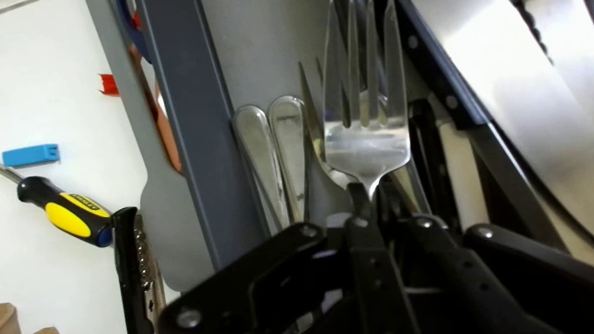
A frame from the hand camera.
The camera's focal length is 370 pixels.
**The surface at [76, 160] or the broad knife blade at [521, 90], which one's closer?**
Between the broad knife blade at [521, 90] and the surface at [76, 160], the one that comes first in depth is the broad knife blade at [521, 90].

**Tell me how far into the scene the four-tined steel fork at [367, 145] sits, measured from the camera. Use inches.**
In this image, the depth of the four-tined steel fork at [367, 145] is roughly 6.5 inches.

**Estimate depth: the surface at [441, 51]. Use inches.**
From where the picture was taken, the surface at [441, 51] is about 7.5 inches away.

**Find the depth of the surface at [494, 34]. Use inches.**
The distance from the camera to the surface at [494, 34] is 7.2 inches.

